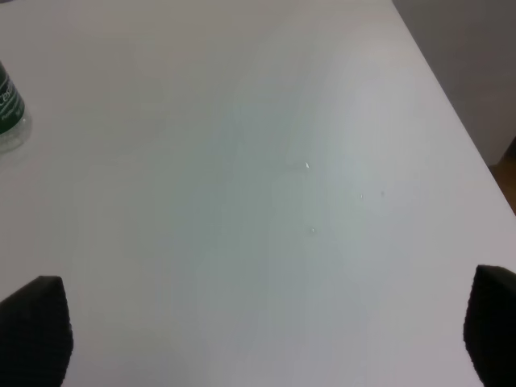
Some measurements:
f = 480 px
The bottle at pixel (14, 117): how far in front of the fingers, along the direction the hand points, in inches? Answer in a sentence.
Ignoring sideways offset, the bottle at pixel (14, 117) is ahead of the fingertips along the tool axis by 13.6 in.

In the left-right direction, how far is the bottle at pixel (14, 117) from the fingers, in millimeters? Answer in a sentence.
Seen from the wrist camera, the bottle at pixel (14, 117) is offset from the fingertips by 224 mm left.

